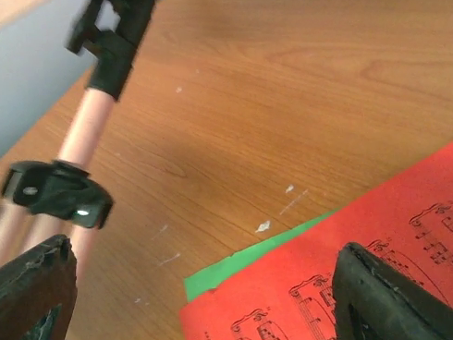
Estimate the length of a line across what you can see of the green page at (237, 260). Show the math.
Actual size ≈ 11.6 cm
Opposite edges: (185, 290), (317, 217)
Apparent size = √((317 − 185)² + (290 − 217)²) = 151 px
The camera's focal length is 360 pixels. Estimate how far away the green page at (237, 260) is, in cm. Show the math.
Depth = focal length × actual size ÷ apparent size = 360 × 11.6 ÷ 151 = 27.7 cm
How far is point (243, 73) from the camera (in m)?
0.414
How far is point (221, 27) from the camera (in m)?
0.494
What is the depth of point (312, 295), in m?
0.237
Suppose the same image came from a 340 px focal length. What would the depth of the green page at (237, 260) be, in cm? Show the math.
Depth = focal length × actual size ÷ apparent size = 340 × 11.6 ÷ 151 = 26.1 cm
